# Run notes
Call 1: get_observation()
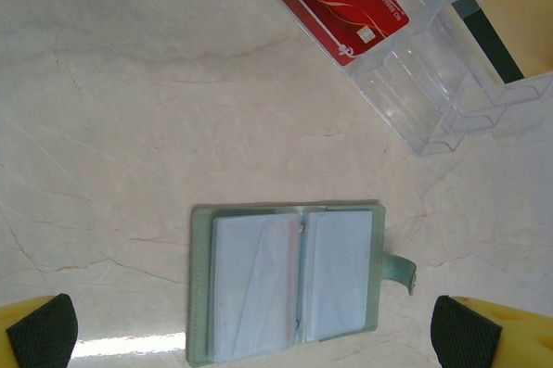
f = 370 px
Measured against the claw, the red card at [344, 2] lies right.
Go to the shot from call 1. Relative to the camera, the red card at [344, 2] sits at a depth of 233 mm.
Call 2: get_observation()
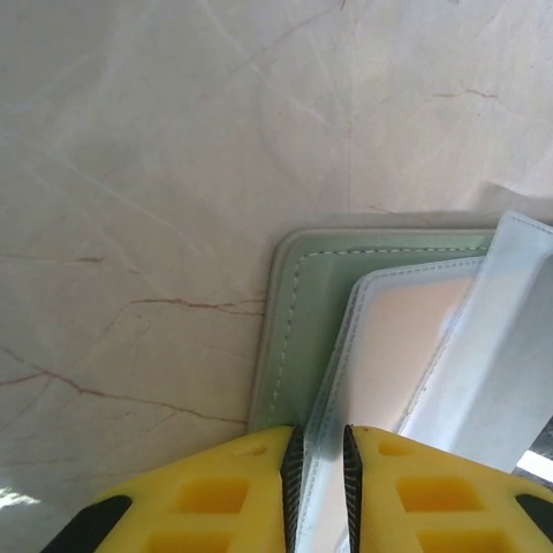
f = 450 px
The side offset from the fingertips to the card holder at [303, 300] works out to 3 mm left.
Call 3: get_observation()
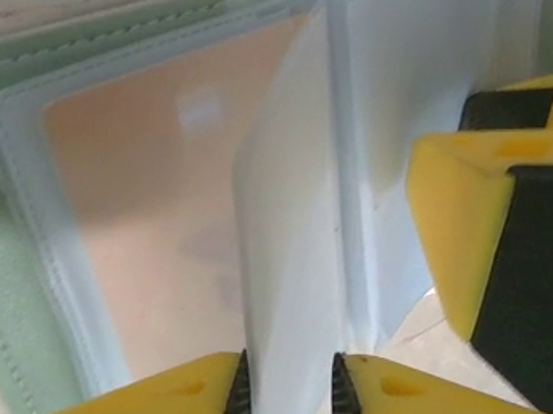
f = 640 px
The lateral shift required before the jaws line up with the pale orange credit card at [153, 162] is 25 mm left.
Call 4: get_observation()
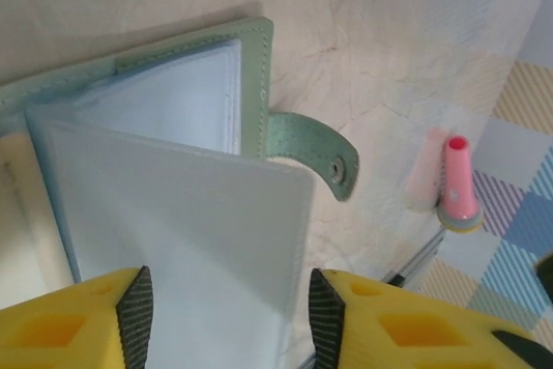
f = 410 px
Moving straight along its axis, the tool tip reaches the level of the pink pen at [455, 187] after 315 mm.
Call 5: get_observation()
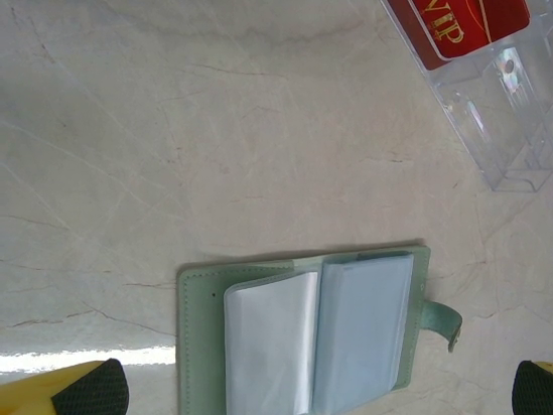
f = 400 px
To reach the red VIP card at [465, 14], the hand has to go right.
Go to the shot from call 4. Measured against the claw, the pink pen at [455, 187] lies right.
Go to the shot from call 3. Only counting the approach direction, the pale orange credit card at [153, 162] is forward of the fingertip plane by 35 mm.
